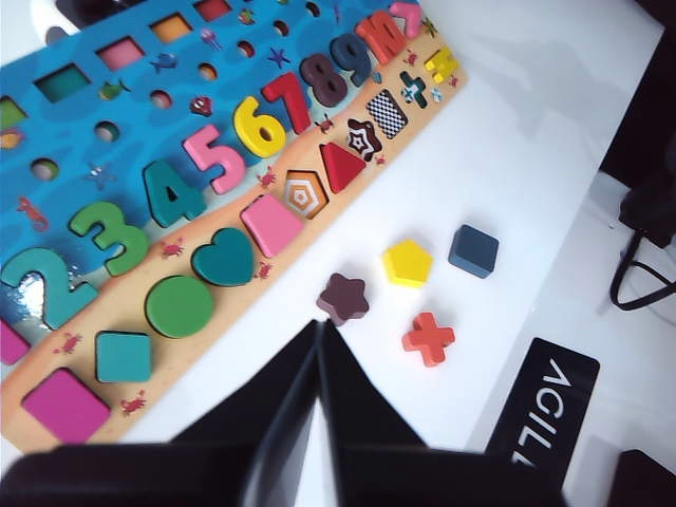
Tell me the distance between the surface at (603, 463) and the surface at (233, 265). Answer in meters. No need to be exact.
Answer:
Roughly 0.32m in a straight line.
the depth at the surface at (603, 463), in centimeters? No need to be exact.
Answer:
It's roughly 37cm from the lens.
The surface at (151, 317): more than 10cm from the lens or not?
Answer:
Yes
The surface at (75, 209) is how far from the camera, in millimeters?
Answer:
The surface at (75, 209) sits about 268mm away.
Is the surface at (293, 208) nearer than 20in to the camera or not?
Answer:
Yes
